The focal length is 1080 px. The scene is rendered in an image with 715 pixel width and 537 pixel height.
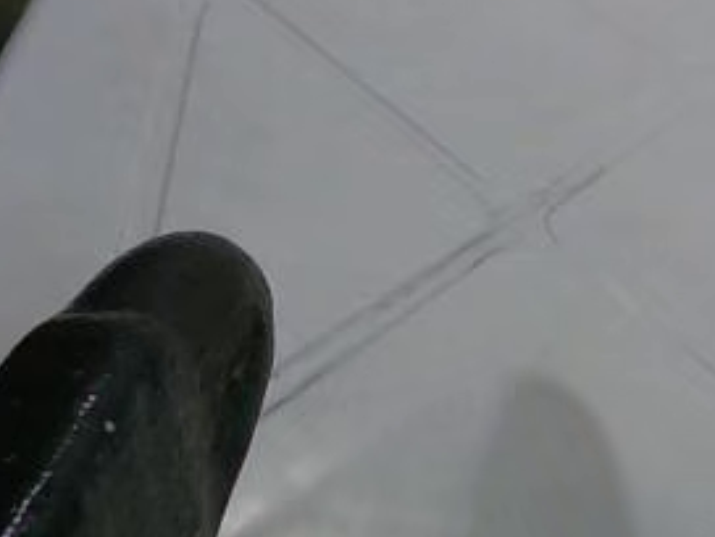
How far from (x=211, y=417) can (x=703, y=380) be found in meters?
0.120

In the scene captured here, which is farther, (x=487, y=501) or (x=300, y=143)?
(x=300, y=143)

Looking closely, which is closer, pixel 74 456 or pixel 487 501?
pixel 74 456

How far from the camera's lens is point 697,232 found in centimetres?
22.6

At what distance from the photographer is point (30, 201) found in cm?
17.7

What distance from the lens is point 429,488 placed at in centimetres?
14.9

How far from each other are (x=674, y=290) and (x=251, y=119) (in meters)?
0.090

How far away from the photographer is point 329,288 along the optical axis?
0.178 meters

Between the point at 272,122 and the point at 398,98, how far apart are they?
35 mm

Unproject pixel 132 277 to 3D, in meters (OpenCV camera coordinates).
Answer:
(-0.018, 0.001, 0.092)

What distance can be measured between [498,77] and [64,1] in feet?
0.329

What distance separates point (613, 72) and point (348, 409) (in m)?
0.162

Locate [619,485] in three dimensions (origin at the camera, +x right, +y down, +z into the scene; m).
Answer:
(0.039, 0.033, 0.158)

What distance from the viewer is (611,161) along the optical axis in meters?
0.241

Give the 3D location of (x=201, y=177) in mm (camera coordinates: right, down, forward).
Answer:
(-27, -16, 194)

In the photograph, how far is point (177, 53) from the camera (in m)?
0.228

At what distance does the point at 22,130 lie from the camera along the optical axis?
0.192 m

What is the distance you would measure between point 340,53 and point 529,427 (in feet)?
0.382

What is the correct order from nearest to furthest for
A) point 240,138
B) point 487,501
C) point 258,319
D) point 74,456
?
point 74,456
point 258,319
point 487,501
point 240,138

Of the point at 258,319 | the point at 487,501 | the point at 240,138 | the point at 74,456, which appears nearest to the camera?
the point at 74,456

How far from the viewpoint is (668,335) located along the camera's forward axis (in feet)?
0.631

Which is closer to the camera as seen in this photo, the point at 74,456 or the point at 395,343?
the point at 74,456

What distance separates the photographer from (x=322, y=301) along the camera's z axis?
175 mm
